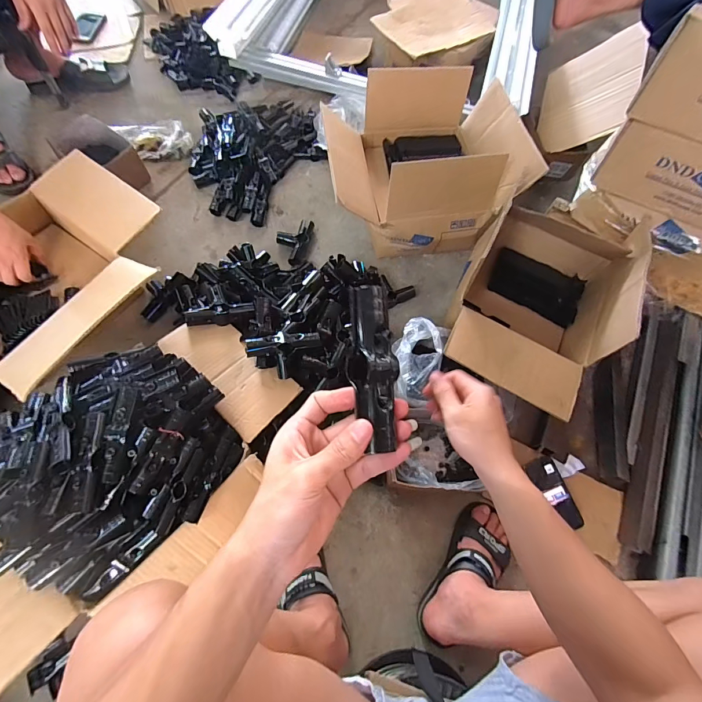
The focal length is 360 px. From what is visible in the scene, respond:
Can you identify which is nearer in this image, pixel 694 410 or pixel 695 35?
pixel 695 35

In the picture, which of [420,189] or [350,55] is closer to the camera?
[420,189]

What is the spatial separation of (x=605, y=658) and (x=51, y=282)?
1098mm

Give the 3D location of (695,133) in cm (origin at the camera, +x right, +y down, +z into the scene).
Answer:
(58.4, -36.9, 61.7)

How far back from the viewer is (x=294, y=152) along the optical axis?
1.082 m

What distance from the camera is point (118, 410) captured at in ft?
1.700

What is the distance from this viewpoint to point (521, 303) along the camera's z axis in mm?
989

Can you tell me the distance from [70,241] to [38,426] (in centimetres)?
53.0

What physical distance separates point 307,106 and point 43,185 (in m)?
0.797

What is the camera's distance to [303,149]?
1.094 m

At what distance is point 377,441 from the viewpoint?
0.925 ft

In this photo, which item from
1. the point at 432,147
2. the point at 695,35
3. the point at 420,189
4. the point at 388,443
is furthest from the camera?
the point at 432,147

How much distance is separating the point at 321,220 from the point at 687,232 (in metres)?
0.820

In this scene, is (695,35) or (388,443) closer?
(388,443)

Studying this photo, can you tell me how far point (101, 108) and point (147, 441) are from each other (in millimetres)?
1205

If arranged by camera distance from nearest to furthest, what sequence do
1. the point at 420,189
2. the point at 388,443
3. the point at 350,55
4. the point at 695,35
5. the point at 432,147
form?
the point at 388,443, the point at 695,35, the point at 420,189, the point at 432,147, the point at 350,55

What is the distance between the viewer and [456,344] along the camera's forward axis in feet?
2.350

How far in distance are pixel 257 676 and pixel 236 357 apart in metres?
0.478

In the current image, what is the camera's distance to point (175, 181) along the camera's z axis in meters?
1.046

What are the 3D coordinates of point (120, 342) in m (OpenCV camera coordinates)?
(-0.520, -0.019, 0.822)

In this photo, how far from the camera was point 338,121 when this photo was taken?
2.872 feet

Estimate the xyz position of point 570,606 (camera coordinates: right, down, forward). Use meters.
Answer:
(0.211, 0.245, 0.350)

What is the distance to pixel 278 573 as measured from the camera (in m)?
0.260
